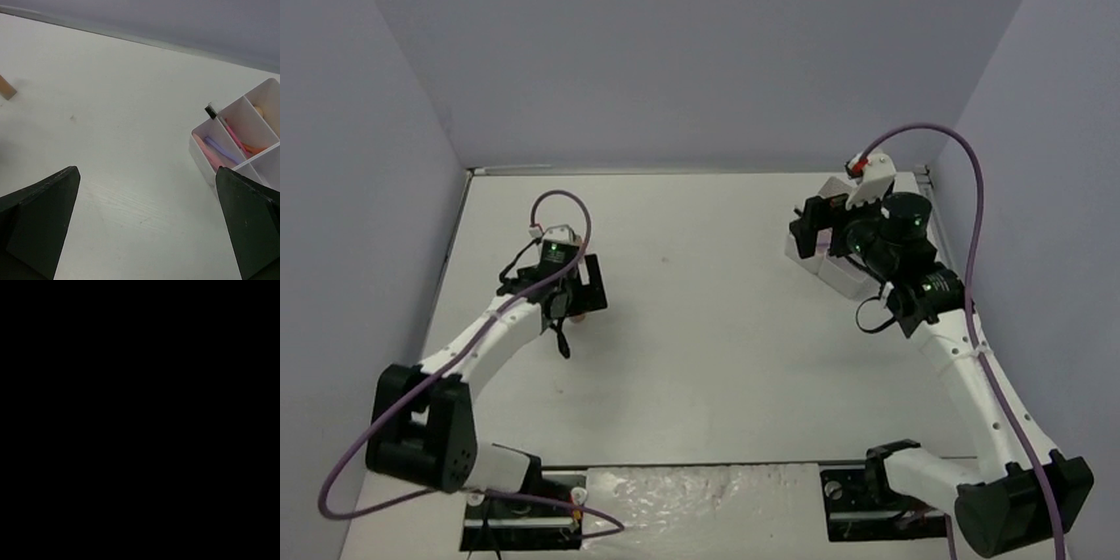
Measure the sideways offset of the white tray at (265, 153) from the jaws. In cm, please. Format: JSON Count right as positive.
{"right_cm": 17.3}

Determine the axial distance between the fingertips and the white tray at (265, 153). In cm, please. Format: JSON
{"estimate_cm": 12.3}

